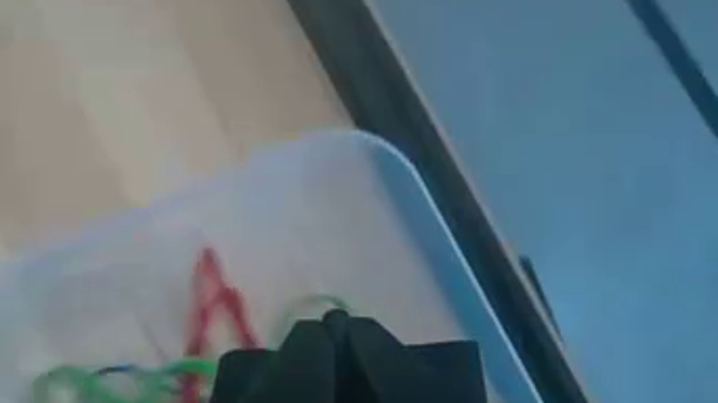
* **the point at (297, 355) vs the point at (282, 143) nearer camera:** The point at (297, 355)
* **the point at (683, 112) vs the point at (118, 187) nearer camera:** The point at (118, 187)
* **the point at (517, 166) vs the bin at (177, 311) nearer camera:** The bin at (177, 311)
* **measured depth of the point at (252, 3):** 0.305 meters
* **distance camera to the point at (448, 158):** 0.311 meters
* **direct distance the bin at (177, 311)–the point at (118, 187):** 0.053 meters
